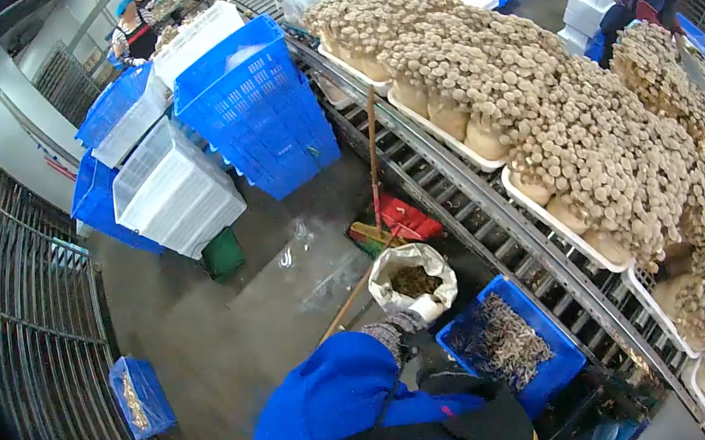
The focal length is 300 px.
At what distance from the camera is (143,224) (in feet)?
4.473

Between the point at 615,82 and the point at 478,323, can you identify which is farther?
the point at 478,323

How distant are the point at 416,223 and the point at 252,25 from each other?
1.329 m

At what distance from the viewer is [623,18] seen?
2.470 ft

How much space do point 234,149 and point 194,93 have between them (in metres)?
0.368

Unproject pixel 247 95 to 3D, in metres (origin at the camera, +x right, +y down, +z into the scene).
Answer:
(-0.492, -0.546, 1.203)

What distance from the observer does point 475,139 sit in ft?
2.363

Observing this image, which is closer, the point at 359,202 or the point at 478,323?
the point at 478,323

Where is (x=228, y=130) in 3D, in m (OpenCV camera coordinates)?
(-0.615, -0.416, 1.304)

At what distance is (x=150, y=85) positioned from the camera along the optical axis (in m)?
1.336

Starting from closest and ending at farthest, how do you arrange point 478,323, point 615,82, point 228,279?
point 615,82 → point 478,323 → point 228,279

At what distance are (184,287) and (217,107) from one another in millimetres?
1269

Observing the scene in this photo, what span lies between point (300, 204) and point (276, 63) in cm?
88.5

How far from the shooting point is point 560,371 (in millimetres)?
964

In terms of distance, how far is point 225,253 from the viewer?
1822 millimetres

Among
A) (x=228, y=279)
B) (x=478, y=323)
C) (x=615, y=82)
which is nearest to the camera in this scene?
(x=615, y=82)

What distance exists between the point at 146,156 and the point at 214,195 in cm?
56.9

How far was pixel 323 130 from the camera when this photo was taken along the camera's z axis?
1555 mm

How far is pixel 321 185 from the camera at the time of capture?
1.762 m

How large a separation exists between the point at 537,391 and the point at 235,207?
79.50 inches

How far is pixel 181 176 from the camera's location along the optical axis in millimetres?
1422

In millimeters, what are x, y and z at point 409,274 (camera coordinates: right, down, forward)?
(263, 255, 1363)

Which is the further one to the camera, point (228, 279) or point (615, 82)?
point (228, 279)
